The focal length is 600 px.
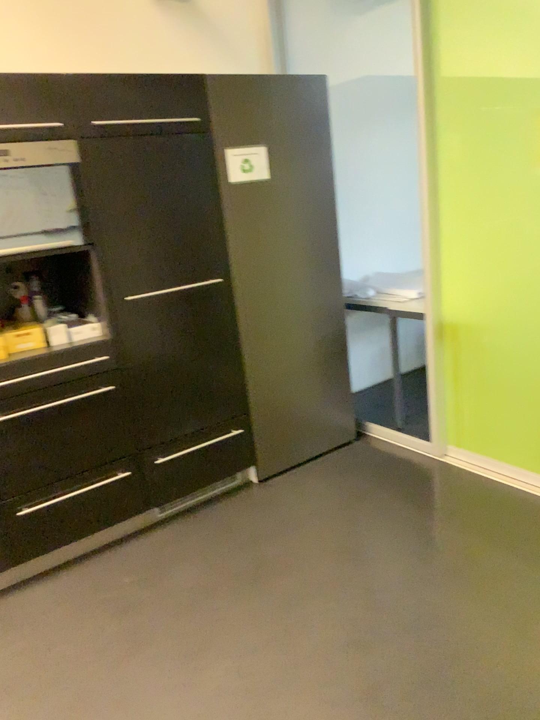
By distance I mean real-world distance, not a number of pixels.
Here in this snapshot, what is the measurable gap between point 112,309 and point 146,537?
0.99 meters

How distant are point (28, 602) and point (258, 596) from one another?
879 mm

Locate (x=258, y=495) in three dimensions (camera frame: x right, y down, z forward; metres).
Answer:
(-0.05, 0.68, 2.87)

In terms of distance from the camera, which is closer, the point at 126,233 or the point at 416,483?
the point at 126,233

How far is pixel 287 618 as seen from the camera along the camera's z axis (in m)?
2.00

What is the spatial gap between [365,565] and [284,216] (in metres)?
1.60

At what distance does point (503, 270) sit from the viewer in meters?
2.49

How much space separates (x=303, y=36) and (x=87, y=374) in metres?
2.47

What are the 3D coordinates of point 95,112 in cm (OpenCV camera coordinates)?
(-65, -90, 224)

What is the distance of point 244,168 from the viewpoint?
8.82ft

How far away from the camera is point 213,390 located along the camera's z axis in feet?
9.10

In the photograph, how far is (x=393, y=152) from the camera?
13.4 ft

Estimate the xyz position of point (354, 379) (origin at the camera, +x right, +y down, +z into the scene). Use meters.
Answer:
(0.58, 0.19, 4.08)

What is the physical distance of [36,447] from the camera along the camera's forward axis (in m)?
2.31

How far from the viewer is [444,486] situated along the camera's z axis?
2734mm

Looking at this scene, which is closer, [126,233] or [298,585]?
[298,585]

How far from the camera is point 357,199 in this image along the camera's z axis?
155 inches

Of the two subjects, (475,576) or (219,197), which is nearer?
(475,576)

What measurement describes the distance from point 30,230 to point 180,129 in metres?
0.74

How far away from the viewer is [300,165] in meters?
2.90

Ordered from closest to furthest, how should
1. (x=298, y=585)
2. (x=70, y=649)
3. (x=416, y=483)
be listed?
1. (x=70, y=649)
2. (x=298, y=585)
3. (x=416, y=483)

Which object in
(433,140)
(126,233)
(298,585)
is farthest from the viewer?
(433,140)

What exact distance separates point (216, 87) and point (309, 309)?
1.12 metres
